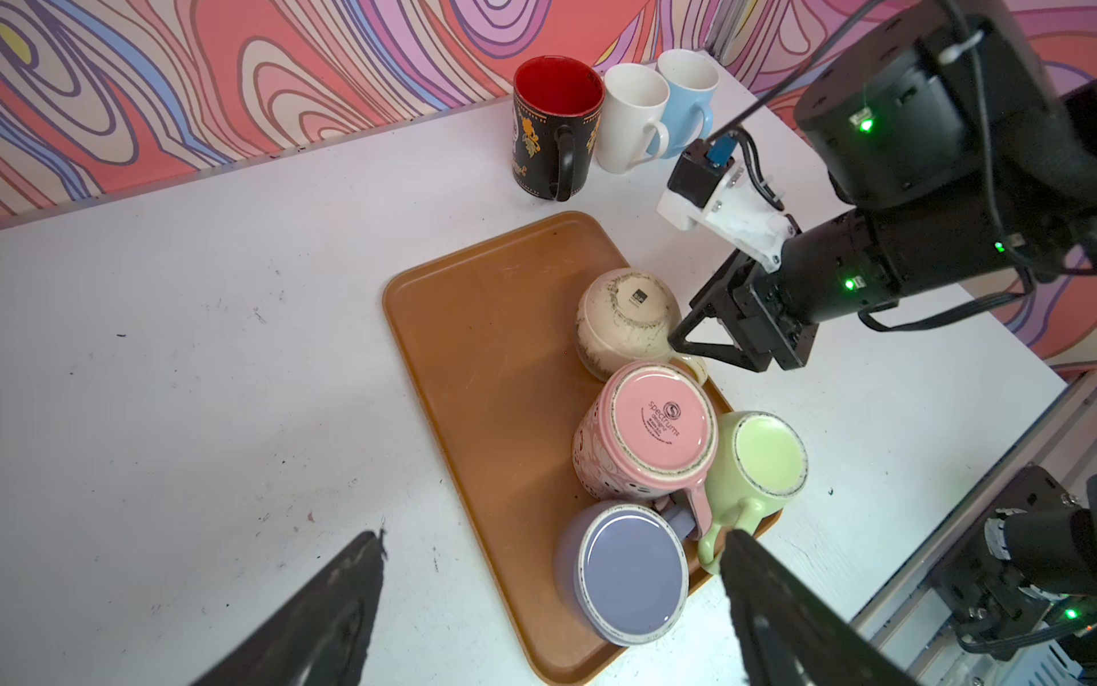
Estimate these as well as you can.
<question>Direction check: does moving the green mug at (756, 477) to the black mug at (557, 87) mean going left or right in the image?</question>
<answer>Left</answer>
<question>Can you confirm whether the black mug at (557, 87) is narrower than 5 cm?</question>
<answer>Nope</answer>
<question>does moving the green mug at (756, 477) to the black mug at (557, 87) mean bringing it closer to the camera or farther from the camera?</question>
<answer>Farther</answer>
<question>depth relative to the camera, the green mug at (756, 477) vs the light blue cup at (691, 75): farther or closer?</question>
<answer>Closer</answer>
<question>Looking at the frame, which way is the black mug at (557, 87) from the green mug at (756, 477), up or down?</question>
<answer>Up</answer>
